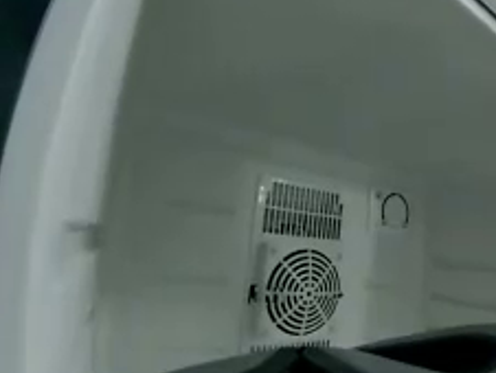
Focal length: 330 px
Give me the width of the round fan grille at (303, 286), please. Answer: 7.9 centimeters.
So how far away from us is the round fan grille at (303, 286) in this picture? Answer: 29.7 centimeters.
